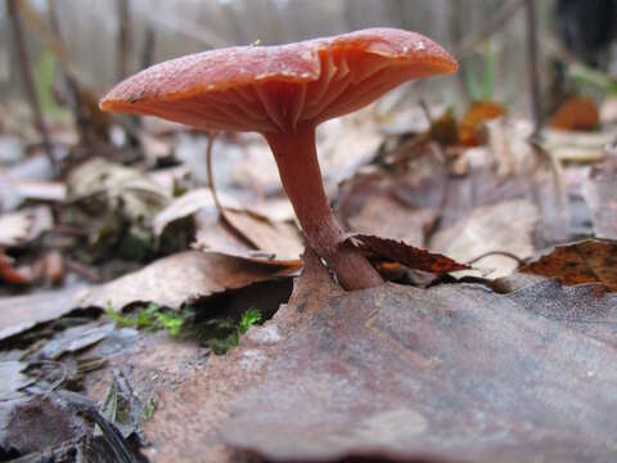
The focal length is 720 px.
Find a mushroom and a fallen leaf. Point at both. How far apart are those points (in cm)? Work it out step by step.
Mushroom: at (288, 108), depth ≈ 9.6 cm
Fallen leaf: at (183, 279), depth ≈ 11.0 cm
Difference in the image plane ≈ 2.9 cm
Depth difference = 11.0 - 9.6 = 1.4 cm
Distance = √(difference in the image plane² + depth difference²) = √(2.9² + 1.4²) = 3.2 cm
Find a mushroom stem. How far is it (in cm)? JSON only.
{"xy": [318, 207], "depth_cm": 10.2}
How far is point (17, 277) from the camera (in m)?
0.130
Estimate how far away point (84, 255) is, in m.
0.140
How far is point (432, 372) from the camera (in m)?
0.079
